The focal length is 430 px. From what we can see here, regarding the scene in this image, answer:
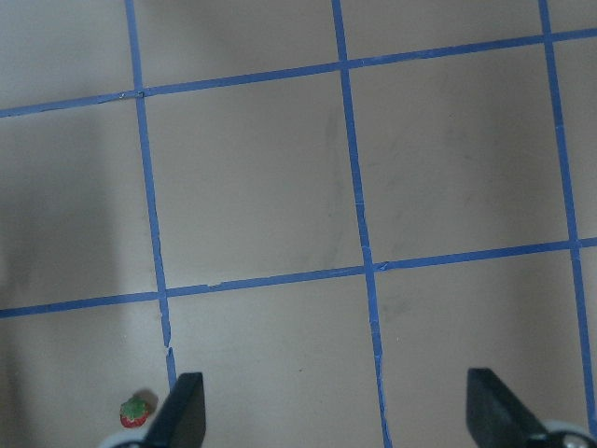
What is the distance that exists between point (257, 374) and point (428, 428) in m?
0.207

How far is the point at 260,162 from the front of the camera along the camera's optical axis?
0.504 meters

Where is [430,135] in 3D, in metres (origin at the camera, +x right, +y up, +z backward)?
(0.150, 0.103, -0.497)

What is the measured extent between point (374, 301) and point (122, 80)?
39.1 centimetres

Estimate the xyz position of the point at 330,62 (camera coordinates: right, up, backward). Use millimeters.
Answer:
(36, 189, -501)

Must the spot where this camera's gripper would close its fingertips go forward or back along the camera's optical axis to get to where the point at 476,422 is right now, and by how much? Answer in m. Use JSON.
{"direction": "back", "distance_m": 0.022}

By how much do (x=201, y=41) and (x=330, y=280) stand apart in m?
0.317

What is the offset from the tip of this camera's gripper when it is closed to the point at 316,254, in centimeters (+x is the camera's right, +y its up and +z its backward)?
(0.7, 2.4, -34.2)

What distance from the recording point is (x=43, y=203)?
0.512 m

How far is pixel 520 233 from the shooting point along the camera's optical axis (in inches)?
19.48

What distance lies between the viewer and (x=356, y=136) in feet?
1.641

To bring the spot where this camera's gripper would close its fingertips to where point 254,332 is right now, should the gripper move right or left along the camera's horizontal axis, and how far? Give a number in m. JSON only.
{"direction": "left", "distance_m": 0.065}

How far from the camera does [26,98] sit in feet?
1.679

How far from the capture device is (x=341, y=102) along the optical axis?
19.70 inches

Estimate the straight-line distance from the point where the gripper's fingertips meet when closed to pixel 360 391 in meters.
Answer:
0.372

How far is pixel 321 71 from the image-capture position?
50.1cm

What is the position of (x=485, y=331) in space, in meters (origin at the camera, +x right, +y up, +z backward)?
(0.213, -0.122, -0.497)

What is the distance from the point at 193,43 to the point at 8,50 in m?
0.223

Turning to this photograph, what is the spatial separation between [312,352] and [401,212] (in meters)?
0.193

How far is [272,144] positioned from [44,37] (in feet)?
0.986

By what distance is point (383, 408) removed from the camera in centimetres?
50.1

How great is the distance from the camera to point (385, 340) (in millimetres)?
501
